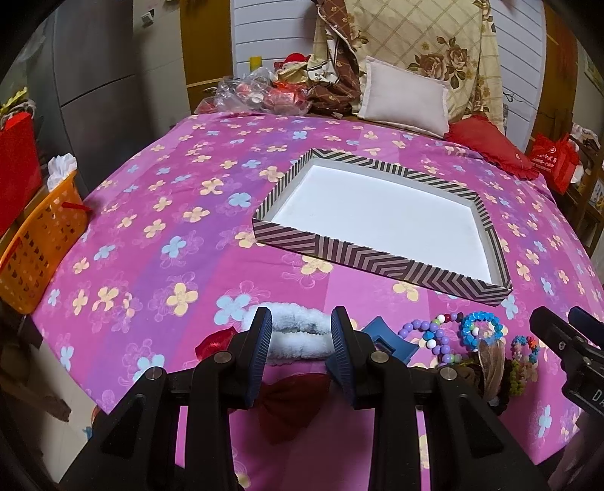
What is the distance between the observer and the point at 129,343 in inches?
7.32

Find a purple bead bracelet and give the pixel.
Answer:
[427, 336]

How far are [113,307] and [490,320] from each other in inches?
18.01

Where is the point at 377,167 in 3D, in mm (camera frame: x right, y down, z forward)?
(135, -154, 381)

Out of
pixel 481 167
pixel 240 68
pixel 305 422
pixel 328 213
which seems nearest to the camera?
pixel 305 422

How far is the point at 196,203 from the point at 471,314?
0.414 metres

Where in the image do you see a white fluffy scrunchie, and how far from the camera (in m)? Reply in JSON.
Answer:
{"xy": [298, 331], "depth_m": 0.171}

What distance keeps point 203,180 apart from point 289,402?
0.391 metres

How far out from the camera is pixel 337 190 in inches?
14.34

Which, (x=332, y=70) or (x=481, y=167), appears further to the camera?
(x=332, y=70)

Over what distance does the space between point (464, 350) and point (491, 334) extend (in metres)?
0.050

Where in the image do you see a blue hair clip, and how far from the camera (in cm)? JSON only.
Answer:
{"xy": [385, 338], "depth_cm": 17.5}

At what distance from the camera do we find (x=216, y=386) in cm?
6.0

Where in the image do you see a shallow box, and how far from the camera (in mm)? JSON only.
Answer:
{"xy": [381, 261], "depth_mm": 232}

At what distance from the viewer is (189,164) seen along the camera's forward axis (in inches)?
17.84

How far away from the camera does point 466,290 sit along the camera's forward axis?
21.4 cm

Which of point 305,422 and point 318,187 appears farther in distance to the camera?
point 318,187

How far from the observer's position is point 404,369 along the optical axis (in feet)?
0.218

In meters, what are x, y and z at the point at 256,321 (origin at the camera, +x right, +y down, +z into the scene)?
(-0.021, 0.031, 0.103)

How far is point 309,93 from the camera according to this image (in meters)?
0.808

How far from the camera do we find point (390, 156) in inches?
17.87

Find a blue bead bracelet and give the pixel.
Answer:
(481, 332)

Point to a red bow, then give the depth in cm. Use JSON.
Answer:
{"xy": [291, 408], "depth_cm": 15.2}
